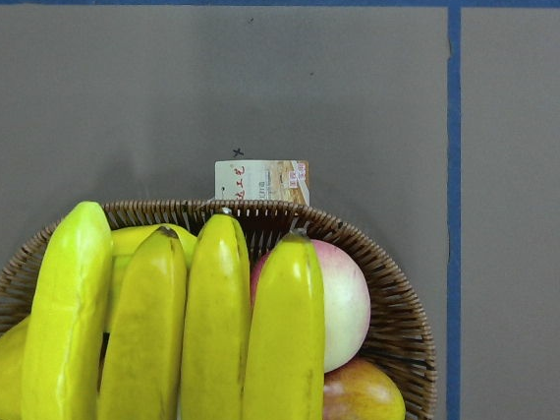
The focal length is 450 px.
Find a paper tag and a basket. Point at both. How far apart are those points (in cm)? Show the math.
Paper tag: pixel (240, 179), depth ≈ 34.3 cm
Basket: pixel (399, 344), depth ≈ 31.4 cm
Offset in the image plane ≈ 15.9 cm
Depth offset = 34.3 - 31.4 = 2.9 cm
Straight-line distance = √(offset in the image plane² + depth offset²) = √(15.9² + 2.9²) = 16.2 cm
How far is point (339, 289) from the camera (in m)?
0.265
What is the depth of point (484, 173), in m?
0.347
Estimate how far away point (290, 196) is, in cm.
34.8
